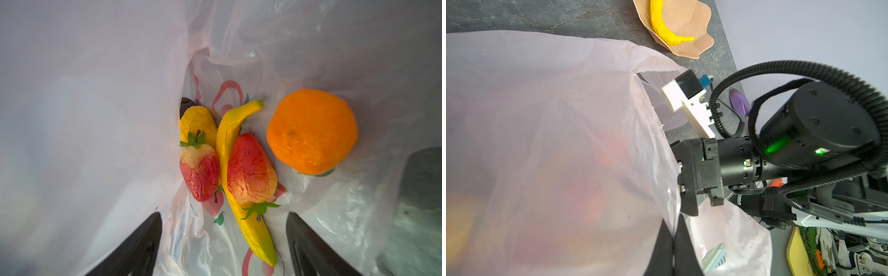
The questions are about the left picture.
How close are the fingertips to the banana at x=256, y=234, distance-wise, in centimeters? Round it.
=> 11 cm
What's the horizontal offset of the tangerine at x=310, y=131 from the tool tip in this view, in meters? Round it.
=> right by 0.06 m
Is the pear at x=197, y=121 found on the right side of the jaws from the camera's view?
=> no
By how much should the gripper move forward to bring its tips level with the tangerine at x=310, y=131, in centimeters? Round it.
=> 3 cm
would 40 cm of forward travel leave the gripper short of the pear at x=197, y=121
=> no
